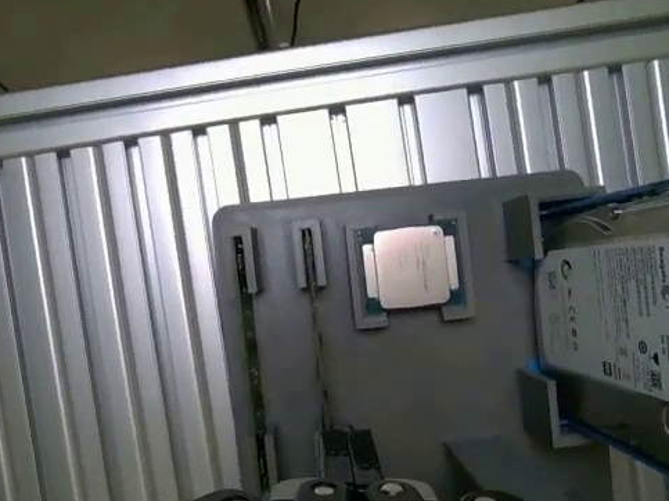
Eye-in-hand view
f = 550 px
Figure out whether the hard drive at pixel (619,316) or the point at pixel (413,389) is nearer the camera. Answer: Pretty sure it's the hard drive.
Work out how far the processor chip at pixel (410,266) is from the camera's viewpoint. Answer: The depth is 29 cm.
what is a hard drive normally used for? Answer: storing computer data
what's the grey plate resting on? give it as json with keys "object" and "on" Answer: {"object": "grey plate", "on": "ribbed metal surface"}
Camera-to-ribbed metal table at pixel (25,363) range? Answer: 30 cm or so.
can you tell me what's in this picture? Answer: a gripper is over a grey holder plate on a ribbed metal surface, with a processor chip, two thin upright boards and a hard drive held in it.
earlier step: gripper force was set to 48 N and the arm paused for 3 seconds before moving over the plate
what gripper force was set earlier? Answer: the gripper force was set to 48 N.
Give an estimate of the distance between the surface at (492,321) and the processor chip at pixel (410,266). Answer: Best guess: 6 cm.
